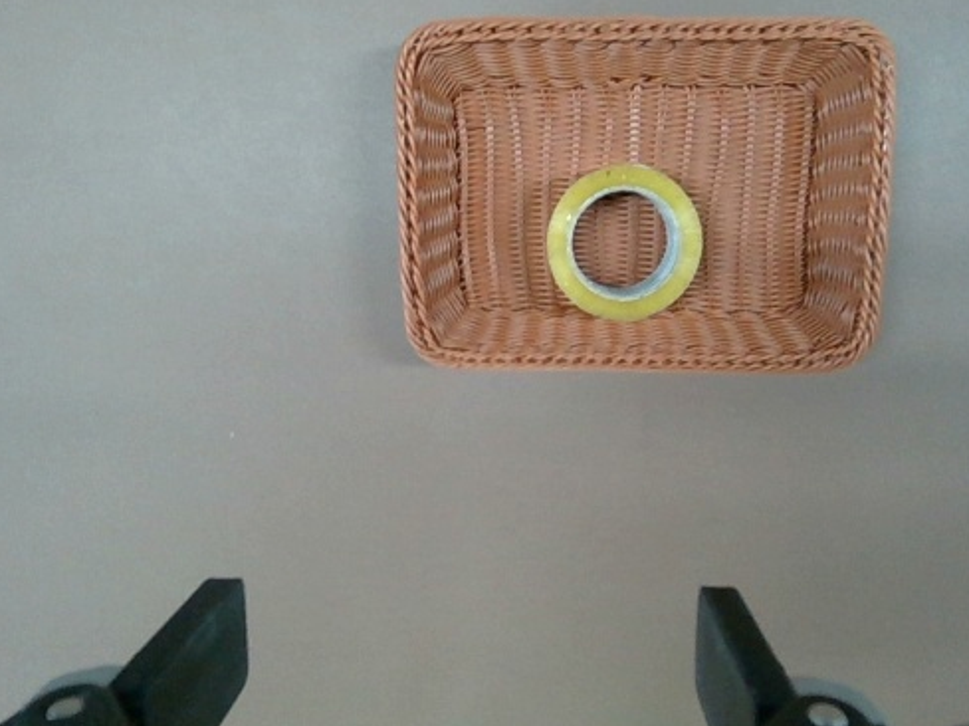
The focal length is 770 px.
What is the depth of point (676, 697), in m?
0.684
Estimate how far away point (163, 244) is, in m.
0.625
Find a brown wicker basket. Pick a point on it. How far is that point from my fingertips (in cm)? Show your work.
Where the fingertips would meet: at (473, 628), depth: about 16.4 cm
Brown wicker basket: at (767, 116), depth: about 58.5 cm
Forward = object depth - fingertip depth = 58.5 - 16.4 = 42.1 cm
Right of the fingertips: about 19.8 cm
Down from the fingertips: about -23.2 cm
Distance = sqrt(forward^2 + right^2 + down^2) = sqrt(42.1^2 + 19.8^2 + (-23.2)^2) = 52.0 cm
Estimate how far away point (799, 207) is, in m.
0.596
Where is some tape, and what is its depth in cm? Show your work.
Position in the image: (623, 304)
Opposite edges: (547, 242), (702, 242)
Span in the image = 702 - 547 = 155 px
True span: about 11.6 cm
Distance = focal length * true span / span in the image = 770 * 11.6 / 155 = 57.6 cm
